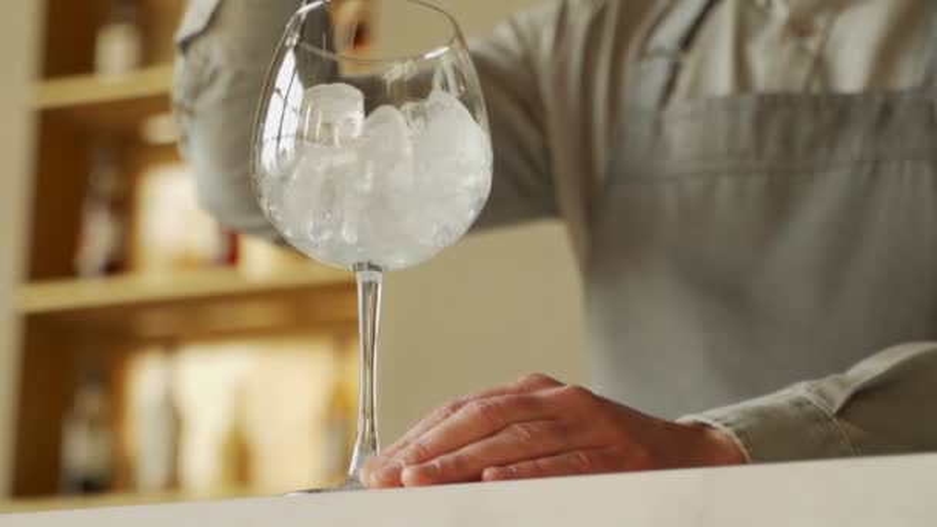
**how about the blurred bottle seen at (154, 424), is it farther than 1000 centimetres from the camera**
No

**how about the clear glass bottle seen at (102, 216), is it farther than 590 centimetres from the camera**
No

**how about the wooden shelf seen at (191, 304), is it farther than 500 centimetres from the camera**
No

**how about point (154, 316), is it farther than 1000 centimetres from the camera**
No

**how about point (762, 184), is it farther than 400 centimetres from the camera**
No

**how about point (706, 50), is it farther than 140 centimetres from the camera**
Yes

